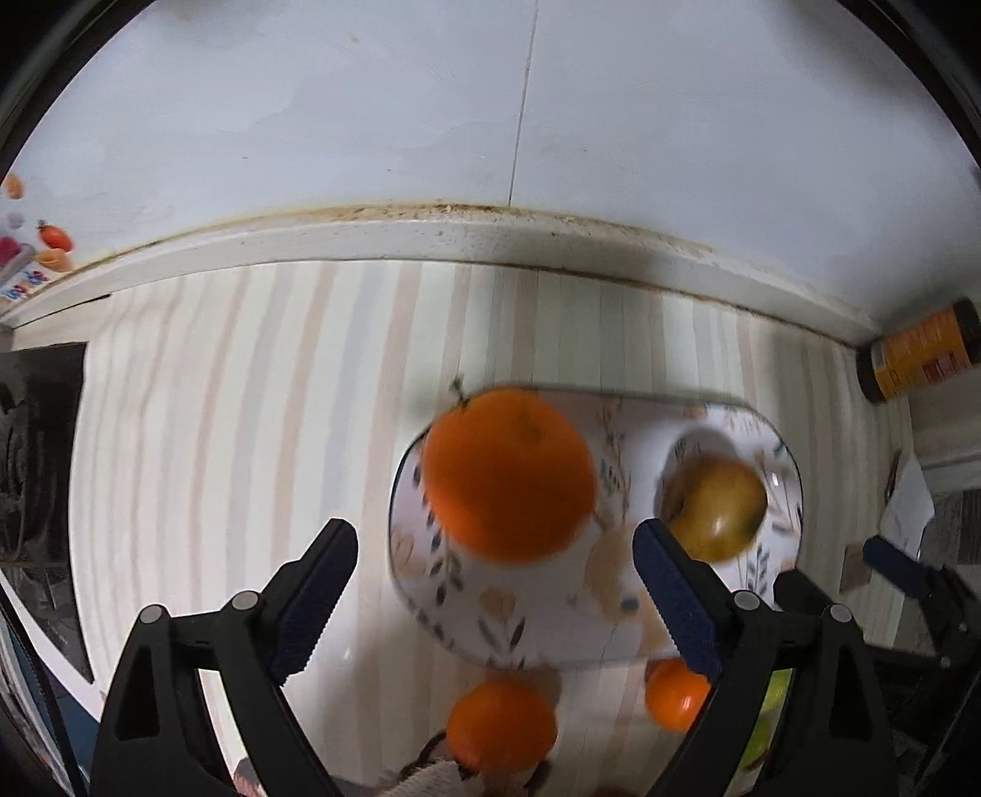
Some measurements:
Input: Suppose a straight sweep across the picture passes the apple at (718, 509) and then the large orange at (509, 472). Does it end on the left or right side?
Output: left
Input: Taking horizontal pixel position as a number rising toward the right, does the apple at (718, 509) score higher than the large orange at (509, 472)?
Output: yes
